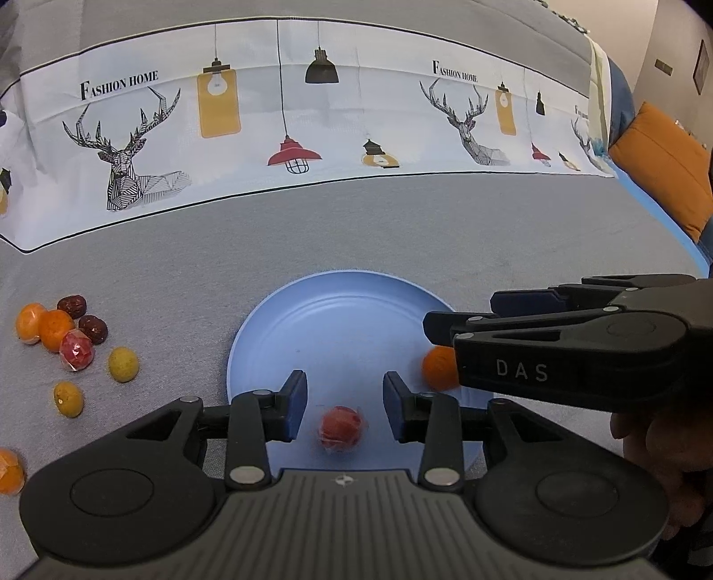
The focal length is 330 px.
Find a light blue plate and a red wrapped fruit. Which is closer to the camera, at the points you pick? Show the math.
Light blue plate: at (338, 321), depth ≈ 28.4 cm
Red wrapped fruit: at (341, 431), depth ≈ 19.8 cm
Depths: 19.8 < 28.4
Closer: red wrapped fruit
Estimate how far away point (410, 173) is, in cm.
49.5
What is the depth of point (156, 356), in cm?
23.9
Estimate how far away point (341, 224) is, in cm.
38.4
